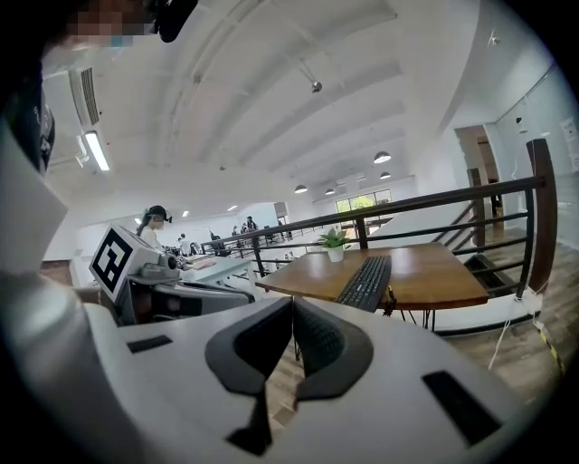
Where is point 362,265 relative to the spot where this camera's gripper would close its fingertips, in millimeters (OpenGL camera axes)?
(348, -124, -517)

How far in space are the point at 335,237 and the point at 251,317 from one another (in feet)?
2.550

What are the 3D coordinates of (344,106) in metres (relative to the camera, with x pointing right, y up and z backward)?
(1.300, 3.134, -2.681)

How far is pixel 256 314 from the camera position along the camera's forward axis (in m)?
0.075

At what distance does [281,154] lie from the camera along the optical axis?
14.948ft

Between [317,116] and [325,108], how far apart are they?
33.1cm

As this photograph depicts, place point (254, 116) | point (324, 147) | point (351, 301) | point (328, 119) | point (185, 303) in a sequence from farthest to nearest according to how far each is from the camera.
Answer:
1. point (324, 147)
2. point (328, 119)
3. point (254, 116)
4. point (351, 301)
5. point (185, 303)

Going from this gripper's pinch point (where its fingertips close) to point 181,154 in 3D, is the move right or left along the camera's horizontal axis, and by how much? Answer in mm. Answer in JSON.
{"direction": "left", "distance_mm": 2915}

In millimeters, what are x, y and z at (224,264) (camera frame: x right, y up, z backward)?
(-743, -379, -1374)

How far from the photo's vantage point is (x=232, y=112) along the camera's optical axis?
2.261 metres

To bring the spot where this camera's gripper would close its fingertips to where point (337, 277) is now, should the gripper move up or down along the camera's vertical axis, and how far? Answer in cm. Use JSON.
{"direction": "down", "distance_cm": 17.4}

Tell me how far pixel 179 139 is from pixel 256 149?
227.7cm

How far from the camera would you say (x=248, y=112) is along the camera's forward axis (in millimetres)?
2437

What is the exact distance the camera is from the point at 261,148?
12.869ft

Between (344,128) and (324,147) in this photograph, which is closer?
(344,128)

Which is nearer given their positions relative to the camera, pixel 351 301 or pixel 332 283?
pixel 351 301

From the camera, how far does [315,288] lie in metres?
0.557

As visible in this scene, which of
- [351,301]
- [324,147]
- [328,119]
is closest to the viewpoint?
[351,301]

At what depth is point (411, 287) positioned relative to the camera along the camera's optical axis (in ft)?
1.180

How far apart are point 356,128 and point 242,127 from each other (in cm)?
336.9

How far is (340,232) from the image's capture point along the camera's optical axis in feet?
2.611

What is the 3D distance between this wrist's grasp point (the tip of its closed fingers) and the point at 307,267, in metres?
0.763

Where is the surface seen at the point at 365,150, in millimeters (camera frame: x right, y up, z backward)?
(2770, 3025, -4519)

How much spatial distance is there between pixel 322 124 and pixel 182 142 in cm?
373.9

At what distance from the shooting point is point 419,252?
0.579 metres

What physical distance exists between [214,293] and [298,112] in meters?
4.054

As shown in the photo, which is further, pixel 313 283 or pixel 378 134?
pixel 378 134
